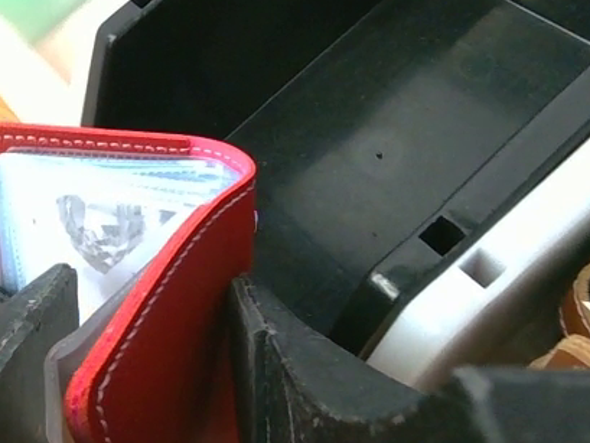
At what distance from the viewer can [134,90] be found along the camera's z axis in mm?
195

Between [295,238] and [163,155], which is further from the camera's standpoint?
[295,238]

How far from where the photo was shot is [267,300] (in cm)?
12.1

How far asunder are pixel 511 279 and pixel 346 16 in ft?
0.501

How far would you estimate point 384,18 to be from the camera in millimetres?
257

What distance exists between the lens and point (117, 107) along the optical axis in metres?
0.193

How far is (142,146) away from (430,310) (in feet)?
0.235

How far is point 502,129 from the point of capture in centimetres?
22.9

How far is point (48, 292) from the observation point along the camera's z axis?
0.118 m

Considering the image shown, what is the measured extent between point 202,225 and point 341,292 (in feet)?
0.358

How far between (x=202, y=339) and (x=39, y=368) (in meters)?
0.030

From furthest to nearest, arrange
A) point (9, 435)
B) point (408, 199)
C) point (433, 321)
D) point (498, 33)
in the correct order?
1. point (498, 33)
2. point (408, 199)
3. point (433, 321)
4. point (9, 435)

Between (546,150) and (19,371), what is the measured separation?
0.113 meters

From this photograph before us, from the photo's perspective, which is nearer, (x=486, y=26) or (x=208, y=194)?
(x=208, y=194)

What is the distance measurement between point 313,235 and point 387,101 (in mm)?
60

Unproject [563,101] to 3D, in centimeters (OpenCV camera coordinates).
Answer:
(5.7, -2.6, 14.6)

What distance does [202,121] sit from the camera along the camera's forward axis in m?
0.230

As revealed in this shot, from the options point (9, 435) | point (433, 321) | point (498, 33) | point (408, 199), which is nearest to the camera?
point (9, 435)

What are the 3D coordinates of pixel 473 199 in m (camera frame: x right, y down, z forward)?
(0.036, -0.005, 0.139)

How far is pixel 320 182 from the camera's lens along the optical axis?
23.2cm

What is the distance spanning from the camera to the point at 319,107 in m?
0.246

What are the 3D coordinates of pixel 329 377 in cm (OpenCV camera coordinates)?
(0.4, 2.1, 8.5)
